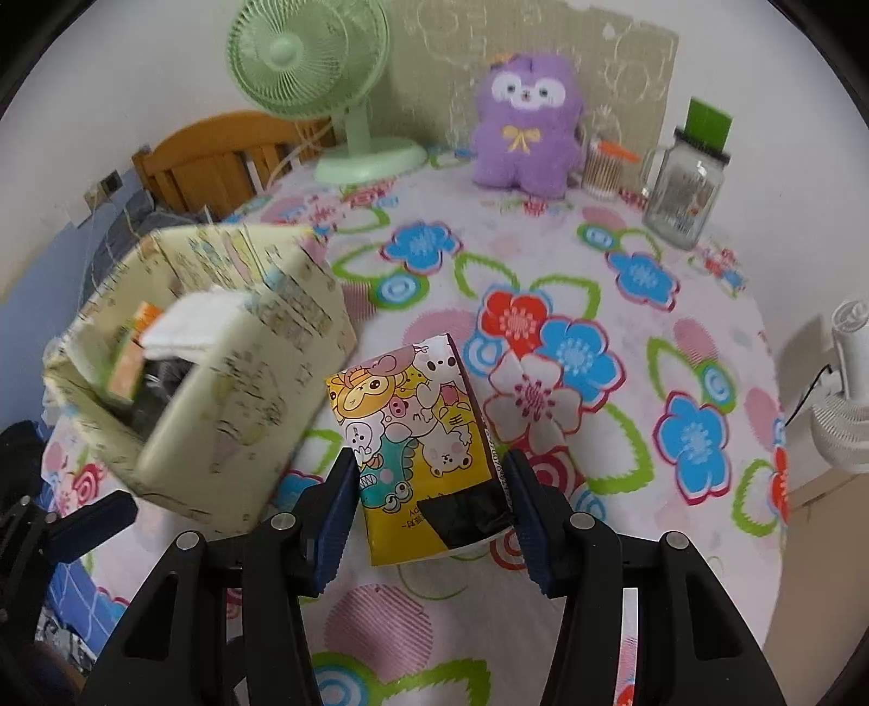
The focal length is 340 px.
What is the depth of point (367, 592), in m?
0.145
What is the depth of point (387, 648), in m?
0.127
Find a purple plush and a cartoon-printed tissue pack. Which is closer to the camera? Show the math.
Purple plush: at (529, 101), depth ~ 28.3 cm
Cartoon-printed tissue pack: at (405, 410), depth ~ 10.8 cm
Depths: 10.8 < 28.3
Closer: cartoon-printed tissue pack
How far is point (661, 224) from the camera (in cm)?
29.9
